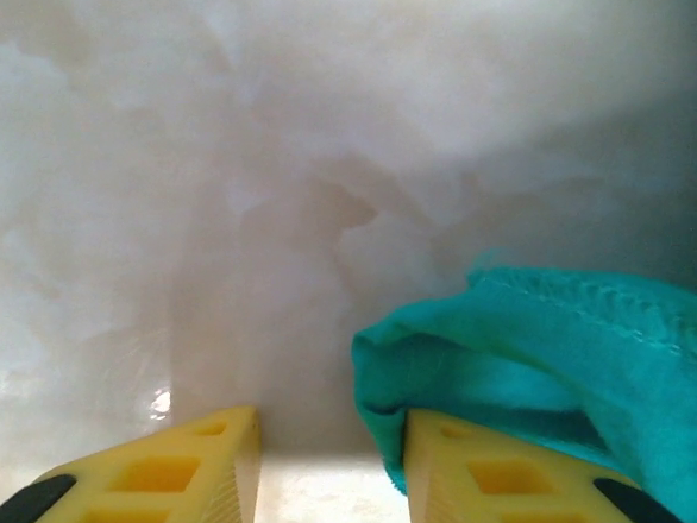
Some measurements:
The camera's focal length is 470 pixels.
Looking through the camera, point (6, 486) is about 94 mm away.
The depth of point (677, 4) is 81 mm.
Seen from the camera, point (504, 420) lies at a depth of 88 mm.
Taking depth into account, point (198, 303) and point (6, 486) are 58 mm apart.
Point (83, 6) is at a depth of 75 mm.
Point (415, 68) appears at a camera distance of 81 mm.
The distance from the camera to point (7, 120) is 78 mm.
